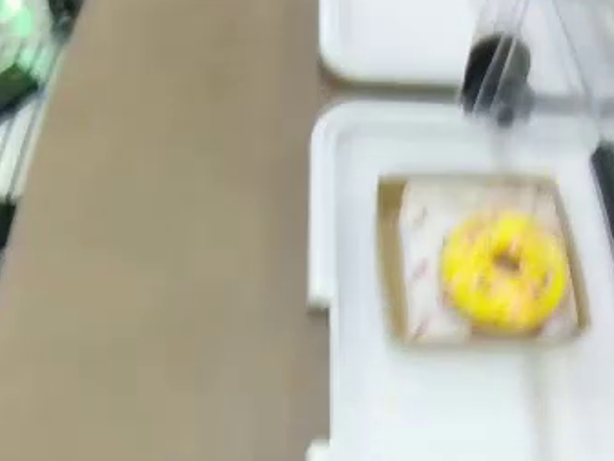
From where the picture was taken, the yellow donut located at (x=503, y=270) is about 0.453 meters away.
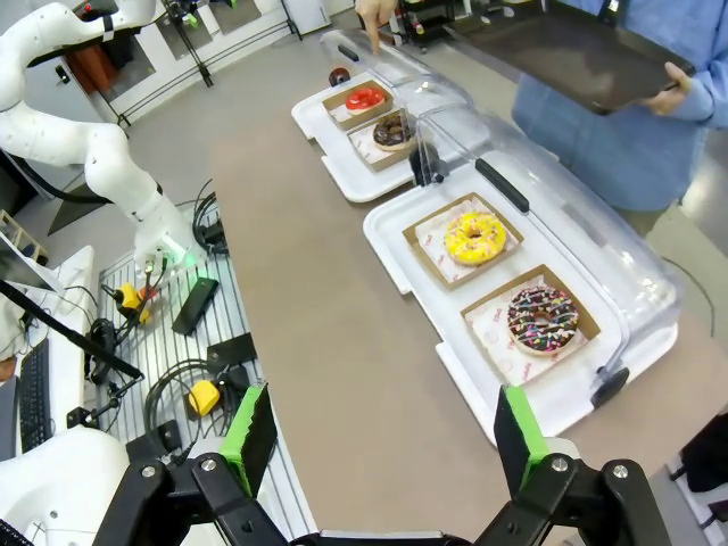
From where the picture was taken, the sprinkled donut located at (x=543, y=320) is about 0.491 meters away.
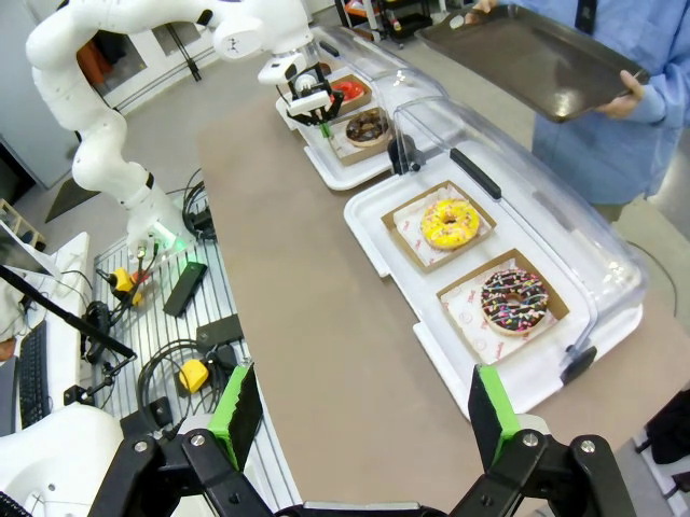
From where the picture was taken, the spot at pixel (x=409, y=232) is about 0.645 meters away.
